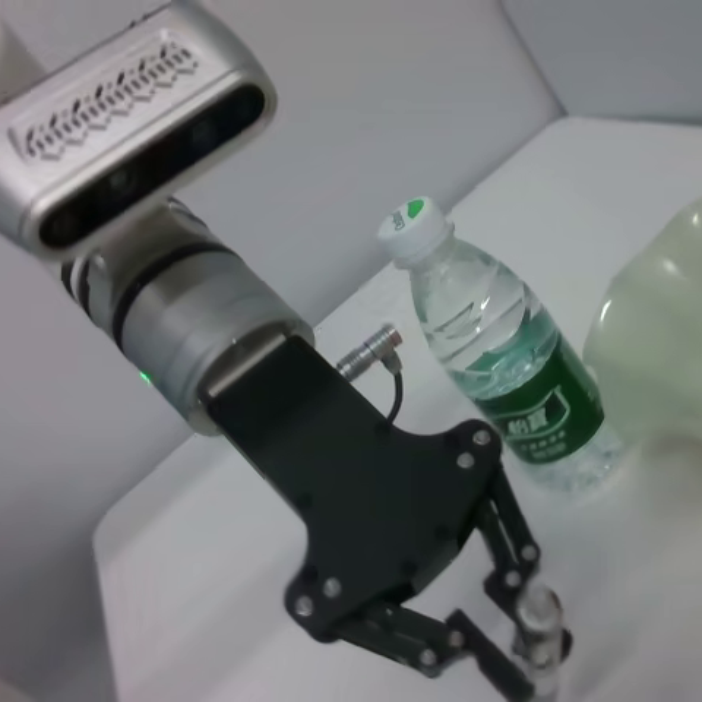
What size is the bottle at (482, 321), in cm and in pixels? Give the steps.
Real size ≈ 18.1 cm
Edges: (398, 207), (600, 481)
Size in the image = √((600 − 398)² + (481 − 207)²) = 340 px
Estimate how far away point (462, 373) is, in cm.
43.5
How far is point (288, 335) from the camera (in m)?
0.319
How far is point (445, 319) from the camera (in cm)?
42.3
